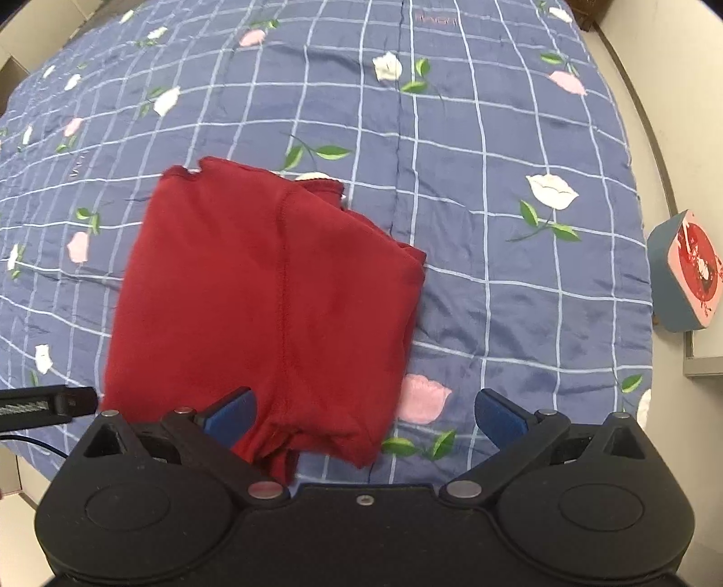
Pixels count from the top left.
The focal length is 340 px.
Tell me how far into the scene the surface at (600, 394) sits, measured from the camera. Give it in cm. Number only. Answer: 24.8
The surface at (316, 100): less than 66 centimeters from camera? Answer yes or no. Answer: yes
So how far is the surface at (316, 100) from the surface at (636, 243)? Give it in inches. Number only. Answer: 15.0
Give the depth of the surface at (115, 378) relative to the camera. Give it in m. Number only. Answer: 0.230
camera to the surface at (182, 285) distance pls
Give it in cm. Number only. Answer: 24.6
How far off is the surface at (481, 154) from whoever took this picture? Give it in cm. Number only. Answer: 29.5
